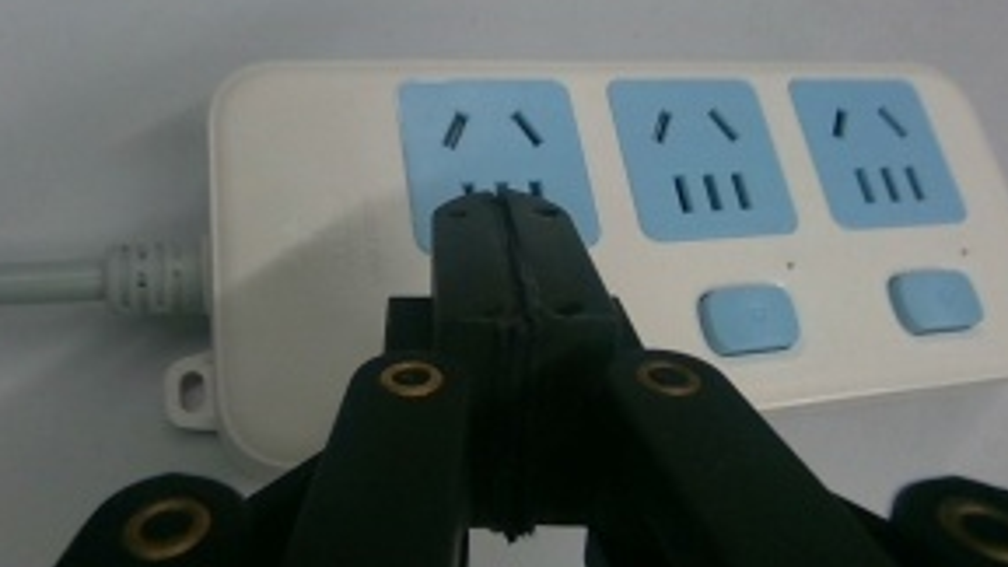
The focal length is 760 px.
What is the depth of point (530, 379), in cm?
7.7
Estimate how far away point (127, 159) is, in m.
0.157
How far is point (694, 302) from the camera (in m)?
0.136
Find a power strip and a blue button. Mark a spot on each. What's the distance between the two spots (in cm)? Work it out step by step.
Power strip: at (733, 243), depth ~ 14.2 cm
Blue button: at (747, 316), depth ~ 13.5 cm
Offset across the image ~ 1.3 cm
Depth offset = 14.2 - 13.5 = 0.7 cm
Distance = sqrt(offset across the image**2 + depth offset**2) = sqrt(1.3**2 + 0.7**2) = 1.5 cm
